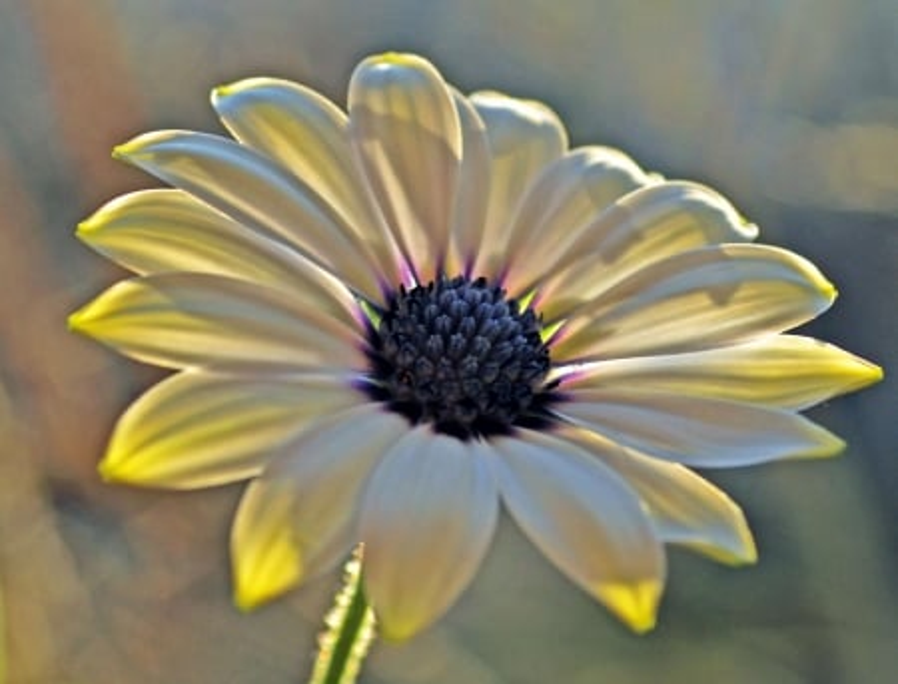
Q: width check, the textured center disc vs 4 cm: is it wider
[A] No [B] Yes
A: [A]
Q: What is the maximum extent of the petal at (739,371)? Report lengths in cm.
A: 2.5 cm
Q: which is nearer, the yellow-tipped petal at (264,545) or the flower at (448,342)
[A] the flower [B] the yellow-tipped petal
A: [B]
